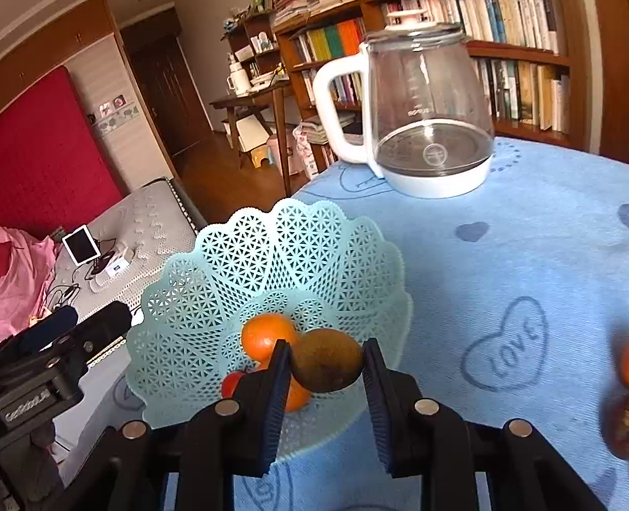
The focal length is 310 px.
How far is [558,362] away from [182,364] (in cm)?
28.2

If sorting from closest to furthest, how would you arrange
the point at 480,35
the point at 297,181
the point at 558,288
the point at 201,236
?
the point at 558,288 < the point at 201,236 < the point at 480,35 < the point at 297,181

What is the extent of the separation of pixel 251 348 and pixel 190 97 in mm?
5758

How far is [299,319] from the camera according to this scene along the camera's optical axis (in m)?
0.249

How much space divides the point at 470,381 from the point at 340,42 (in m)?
1.649

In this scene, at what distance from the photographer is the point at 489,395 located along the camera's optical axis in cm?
16.0

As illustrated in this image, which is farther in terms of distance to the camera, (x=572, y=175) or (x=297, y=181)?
(x=297, y=181)

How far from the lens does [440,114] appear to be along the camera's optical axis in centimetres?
27.5

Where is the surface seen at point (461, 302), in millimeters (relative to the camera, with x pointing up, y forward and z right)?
(-35, 218, 112)

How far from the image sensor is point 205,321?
0.264 metres

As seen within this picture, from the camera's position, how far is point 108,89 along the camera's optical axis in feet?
8.512

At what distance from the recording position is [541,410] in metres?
0.138

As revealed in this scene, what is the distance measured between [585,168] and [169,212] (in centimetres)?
169.0

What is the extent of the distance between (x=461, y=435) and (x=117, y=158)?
3878 millimetres

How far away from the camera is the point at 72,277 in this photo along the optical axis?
4.459 ft

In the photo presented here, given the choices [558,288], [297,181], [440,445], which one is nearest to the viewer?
[440,445]

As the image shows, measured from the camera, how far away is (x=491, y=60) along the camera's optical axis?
769 mm

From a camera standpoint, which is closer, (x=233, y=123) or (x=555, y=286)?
(x=555, y=286)

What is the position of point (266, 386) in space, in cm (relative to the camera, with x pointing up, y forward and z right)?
(-3.9, 8.8, -1.5)

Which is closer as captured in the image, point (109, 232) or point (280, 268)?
point (280, 268)

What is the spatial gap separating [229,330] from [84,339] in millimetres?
149

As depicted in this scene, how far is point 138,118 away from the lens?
293.7 centimetres

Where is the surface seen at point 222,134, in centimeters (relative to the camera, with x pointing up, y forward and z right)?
(198.2, 469.8, -150.6)
